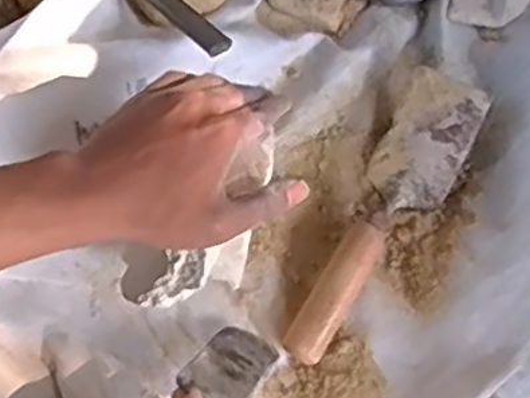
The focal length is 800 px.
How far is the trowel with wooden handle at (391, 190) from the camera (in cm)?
66.7
